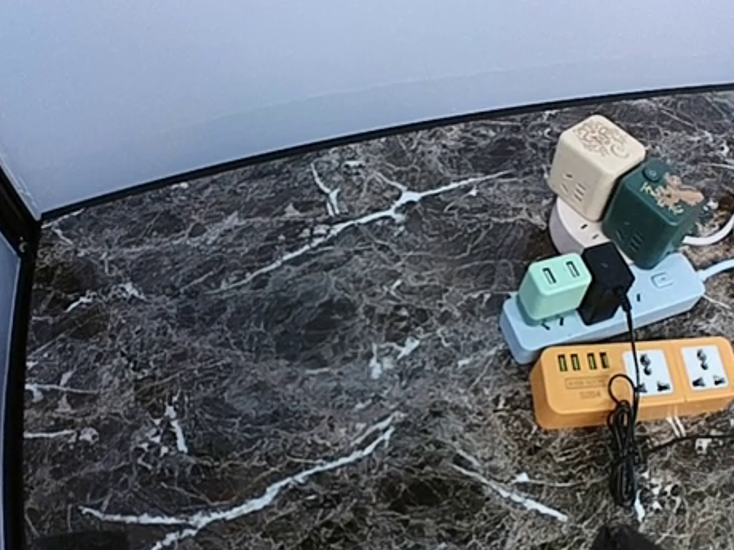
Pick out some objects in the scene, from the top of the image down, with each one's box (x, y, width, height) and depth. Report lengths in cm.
1. beige cube: [547, 115, 99, 107], 37.8 cm
2. dark green cube: [602, 159, 103, 110], 35.0 cm
3. white round power strip: [549, 198, 59, 57], 41.4 cm
4. black power adapter: [578, 242, 55, 83], 33.0 cm
5. light blue power strip: [501, 253, 203, 112], 38.0 cm
6. mint green charger: [517, 253, 75, 72], 33.3 cm
7. black cable: [606, 292, 37, 215], 31.1 cm

